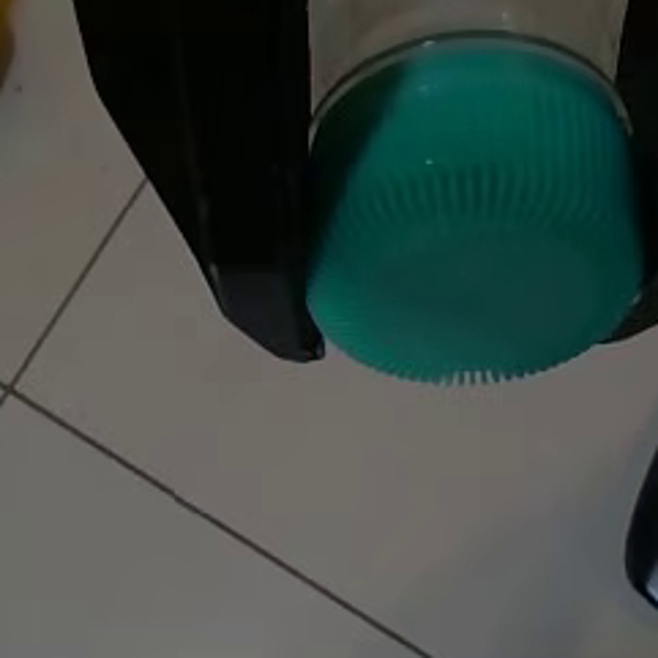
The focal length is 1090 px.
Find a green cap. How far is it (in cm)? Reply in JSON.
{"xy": [476, 217], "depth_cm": 7.9}
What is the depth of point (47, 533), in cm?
65.4
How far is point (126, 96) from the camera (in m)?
0.072
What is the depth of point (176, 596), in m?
0.633
